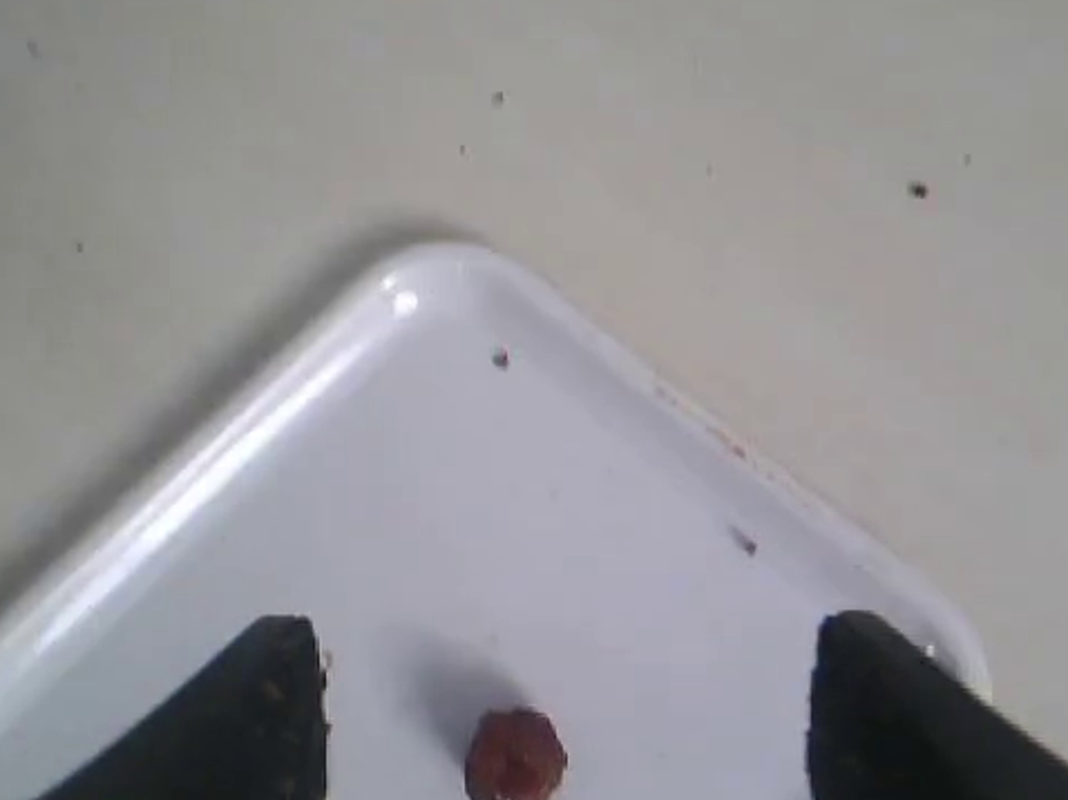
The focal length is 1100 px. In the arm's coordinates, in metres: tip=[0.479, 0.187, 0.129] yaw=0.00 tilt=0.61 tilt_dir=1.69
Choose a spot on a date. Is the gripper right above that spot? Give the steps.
Date: at (517, 763)
Spot straight below the gripper: (605, 680)
Gap right in the picture ≈ -0.019 m
Gap up in the picture ≈ -0.017 m
Picture right, in the arm's axes = (cos(yaw), sin(yaw)) = (cos(0.00), sin(0.00)) = (1.000, 0.000)
Picture up, in the arm's axes = (-sin(yaw), cos(yaw)) = (0.000, 1.000)
Move = gap right · picture right + gap up · picture up = -0.019 · (1.000, 0.000) + (-0.017) · (0.000, 1.000) = (-0.019, -0.017) m
New position = tip + move = (0.479, 0.187) + (-0.019, -0.017) = (0.460, 0.170) m
Length of the move = √((-0.019)² + (-0.017)²) = 0.025 m
Lined up (within 0.02 m)? 0.025 ≥ 0.02, so no
